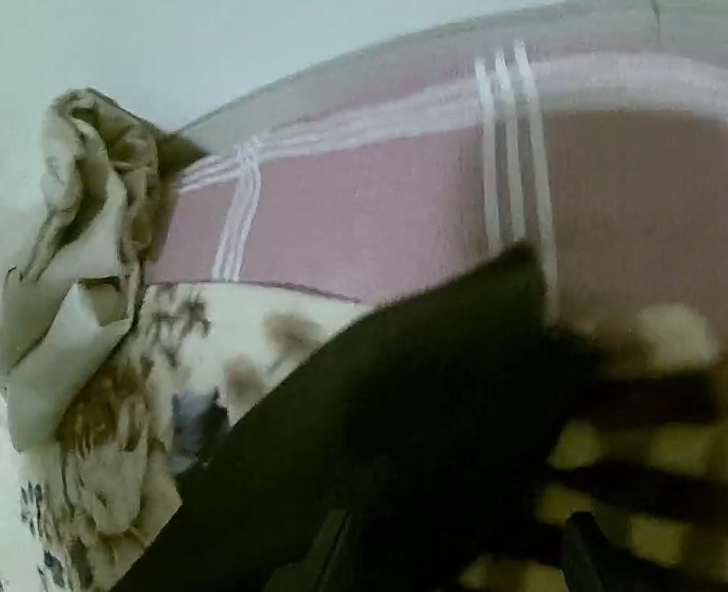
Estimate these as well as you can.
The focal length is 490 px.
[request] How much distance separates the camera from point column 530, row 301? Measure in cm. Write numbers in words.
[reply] Sixteen centimetres.
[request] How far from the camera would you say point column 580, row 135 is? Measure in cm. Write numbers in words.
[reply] Seventeen centimetres.
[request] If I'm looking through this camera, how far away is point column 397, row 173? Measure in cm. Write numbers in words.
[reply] Twenty-two centimetres.
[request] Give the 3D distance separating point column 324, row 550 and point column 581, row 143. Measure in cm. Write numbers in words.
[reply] Seventeen centimetres.
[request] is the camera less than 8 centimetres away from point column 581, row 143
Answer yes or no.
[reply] No.
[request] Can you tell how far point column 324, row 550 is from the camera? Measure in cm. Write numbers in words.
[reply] Nine centimetres.
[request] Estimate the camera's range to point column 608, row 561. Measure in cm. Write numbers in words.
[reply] Seven centimetres.
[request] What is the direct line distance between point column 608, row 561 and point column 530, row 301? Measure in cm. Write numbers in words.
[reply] Ten centimetres.
